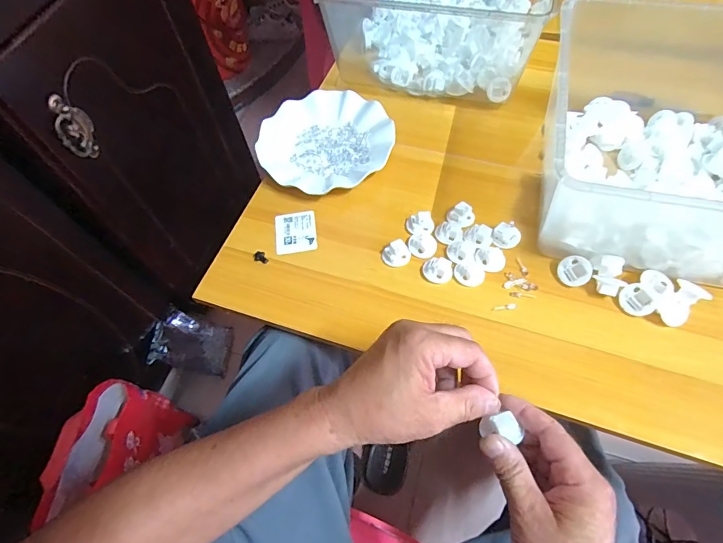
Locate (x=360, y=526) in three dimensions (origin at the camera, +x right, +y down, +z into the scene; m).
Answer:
(-0.001, 0.324, 0.520)

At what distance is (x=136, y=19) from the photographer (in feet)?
1.937

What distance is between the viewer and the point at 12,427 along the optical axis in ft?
1.872

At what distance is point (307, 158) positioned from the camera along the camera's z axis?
561 millimetres

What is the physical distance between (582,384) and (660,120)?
37.9 cm

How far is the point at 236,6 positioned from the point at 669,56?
1.215 m

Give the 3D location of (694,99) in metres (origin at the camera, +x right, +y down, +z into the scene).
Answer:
(0.453, -0.233, 0.555)

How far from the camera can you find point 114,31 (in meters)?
0.562

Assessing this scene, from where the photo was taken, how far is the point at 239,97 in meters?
1.344

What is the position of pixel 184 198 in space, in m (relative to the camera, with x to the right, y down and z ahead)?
(-0.338, -0.139, 0.781)

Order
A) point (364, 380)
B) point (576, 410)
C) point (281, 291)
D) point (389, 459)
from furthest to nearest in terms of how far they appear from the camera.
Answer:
1. point (389, 459)
2. point (281, 291)
3. point (576, 410)
4. point (364, 380)

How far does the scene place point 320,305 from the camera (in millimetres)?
455

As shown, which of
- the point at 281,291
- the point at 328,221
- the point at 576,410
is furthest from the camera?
the point at 328,221

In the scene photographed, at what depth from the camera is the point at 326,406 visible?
28.5 centimetres

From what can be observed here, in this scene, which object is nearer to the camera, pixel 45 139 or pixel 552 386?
pixel 552 386

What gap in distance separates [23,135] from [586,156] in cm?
68.4

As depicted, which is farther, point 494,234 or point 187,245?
point 187,245

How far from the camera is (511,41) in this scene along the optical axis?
614mm

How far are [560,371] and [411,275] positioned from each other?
0.592 feet

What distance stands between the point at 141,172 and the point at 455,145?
0.507 meters

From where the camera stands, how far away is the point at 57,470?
630mm

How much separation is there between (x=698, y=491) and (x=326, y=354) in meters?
0.568

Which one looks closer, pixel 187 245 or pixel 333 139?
pixel 333 139
